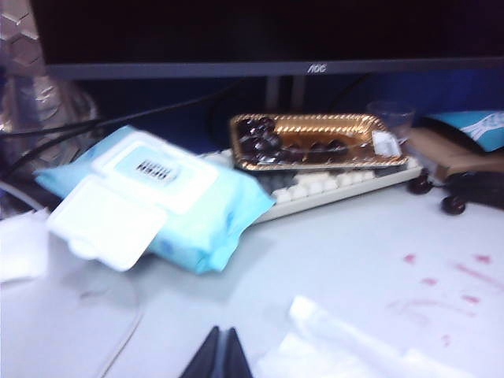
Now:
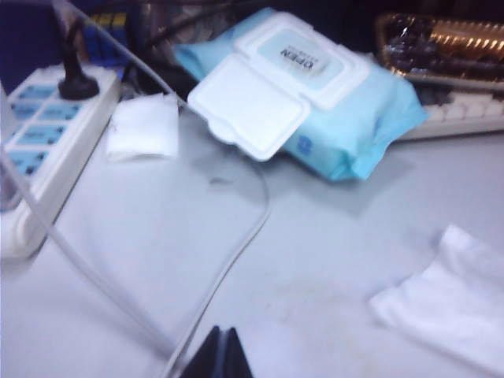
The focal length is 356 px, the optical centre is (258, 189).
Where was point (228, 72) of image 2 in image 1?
[87, 192]
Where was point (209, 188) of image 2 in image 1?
[79, 303]
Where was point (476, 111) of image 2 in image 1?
[316, 188]
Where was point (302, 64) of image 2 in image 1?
[156, 176]
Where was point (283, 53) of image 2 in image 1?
[138, 168]
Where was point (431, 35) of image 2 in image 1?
[274, 131]
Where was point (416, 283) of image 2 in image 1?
[273, 357]
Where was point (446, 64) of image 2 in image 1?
[287, 153]
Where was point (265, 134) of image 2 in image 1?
[126, 245]
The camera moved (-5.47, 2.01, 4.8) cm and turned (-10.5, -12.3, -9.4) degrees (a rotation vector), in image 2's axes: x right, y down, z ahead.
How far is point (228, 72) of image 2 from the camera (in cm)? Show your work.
Match in image 1: (87, 192)
Lens distortion: small
Corrected for the turn = (87, 192) rotated by (10.5, 12.3, 9.4) degrees = (178, 108)
Parallax in x = 178 - 228 = -50 px
Pixels from centre = 178 - 258 = -80 px
Depth = (focal length * move right - pixels from centre * move ahead) / parallax = (356 * (-5.47) - (-80) * 4.8) / (-50) = (-1947.32 - (-384)) / (-50) = -1563.32 / (-50) = 31.3 cm
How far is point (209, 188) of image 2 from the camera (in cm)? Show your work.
Match in image 1: (79, 303)
Lens distortion: small
Corrected for the turn = (79, 303) rotated by (10.5, 12.3, 9.4) degrees = (162, 207)
Parallax in x = 162 - 209 = -47 px
Pixels from centre = 162 - 258 = -96 px
Depth = (focal length * move right - pixels from centre * move ahead) / parallax = (356 * (-5.47) - (-96) * 4.8) / (-47) = (-1947.32 - (-460.8)) / (-47) = -1486.52 / (-47) = 31.6 cm
